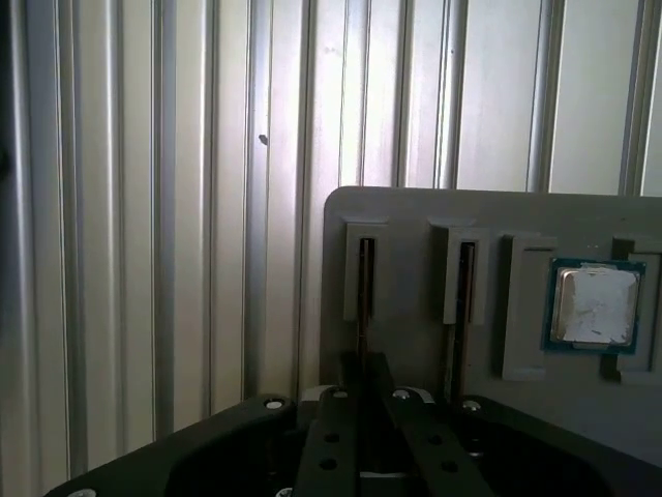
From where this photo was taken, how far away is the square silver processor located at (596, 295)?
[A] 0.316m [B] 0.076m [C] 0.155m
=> [C]
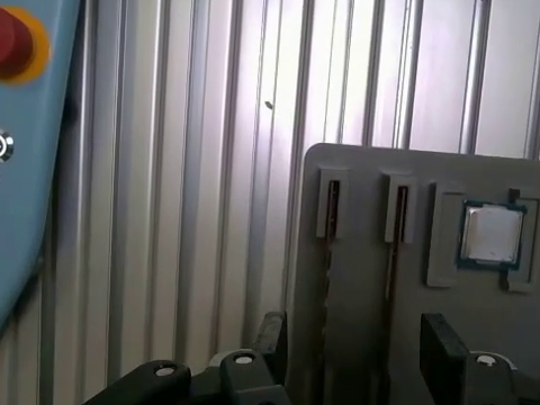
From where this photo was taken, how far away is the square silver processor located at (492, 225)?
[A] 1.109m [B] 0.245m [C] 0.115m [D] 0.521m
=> [B]
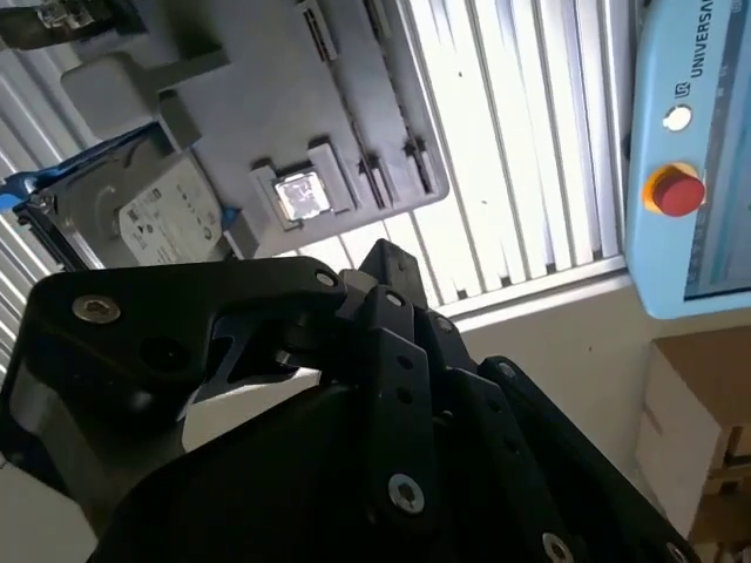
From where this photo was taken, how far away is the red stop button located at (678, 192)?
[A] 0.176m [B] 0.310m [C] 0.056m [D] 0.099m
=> [B]
